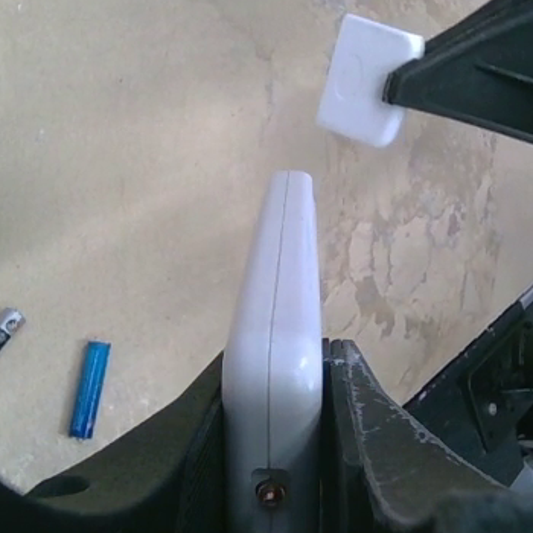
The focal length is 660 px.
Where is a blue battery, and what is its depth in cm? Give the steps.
Location: (99, 349)
Opposite edges: (80, 437), (99, 342)
Size in the image = √((99 - 80)² + (437 - 342)²) = 97 px
True size ≈ 4.2 cm
Depth = focal length × true size / size in the image = 660 × 4.2 / 97 = 28.6 cm
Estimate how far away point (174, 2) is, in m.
0.360
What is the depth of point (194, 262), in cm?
35.0
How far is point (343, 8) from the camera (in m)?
0.467
